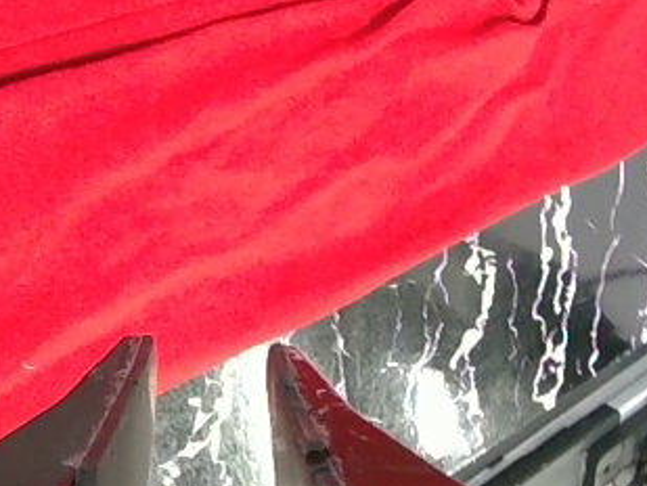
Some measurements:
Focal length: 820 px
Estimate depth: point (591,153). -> 38.2cm or so.
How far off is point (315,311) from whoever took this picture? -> Point (315,311) sits about 30.8cm away.
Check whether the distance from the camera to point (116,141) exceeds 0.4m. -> No
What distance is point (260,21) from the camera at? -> It's about 24.8cm away.
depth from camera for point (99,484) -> Point (99,484) sits about 8.0cm away.
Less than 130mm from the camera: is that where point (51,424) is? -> Yes
